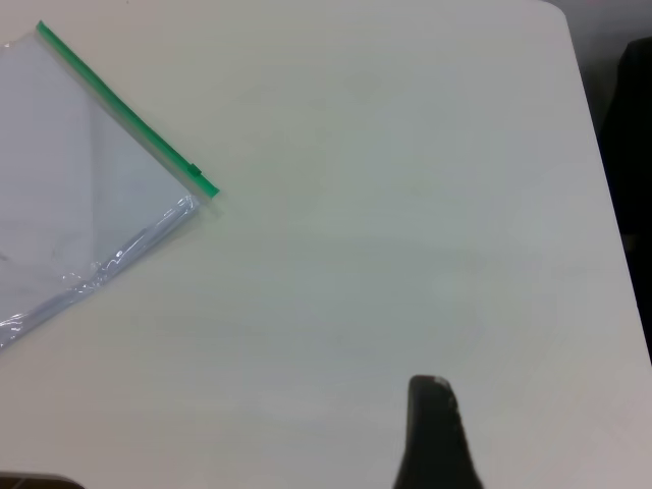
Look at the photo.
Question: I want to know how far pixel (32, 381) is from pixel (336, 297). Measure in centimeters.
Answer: 24.1 cm

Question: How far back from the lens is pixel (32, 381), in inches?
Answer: 18.5 in

